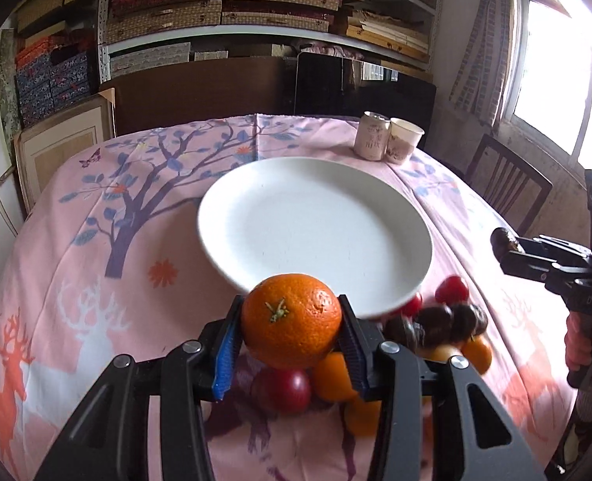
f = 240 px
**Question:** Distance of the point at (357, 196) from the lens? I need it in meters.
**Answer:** 0.329 m

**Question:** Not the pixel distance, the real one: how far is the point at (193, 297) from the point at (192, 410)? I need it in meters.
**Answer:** 0.164 m

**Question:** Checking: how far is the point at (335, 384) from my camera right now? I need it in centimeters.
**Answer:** 13.5 cm

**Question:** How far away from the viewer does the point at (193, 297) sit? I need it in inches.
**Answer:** 7.8 in

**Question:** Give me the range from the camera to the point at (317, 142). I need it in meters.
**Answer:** 0.473 m

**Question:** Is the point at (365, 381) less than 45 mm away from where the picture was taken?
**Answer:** no

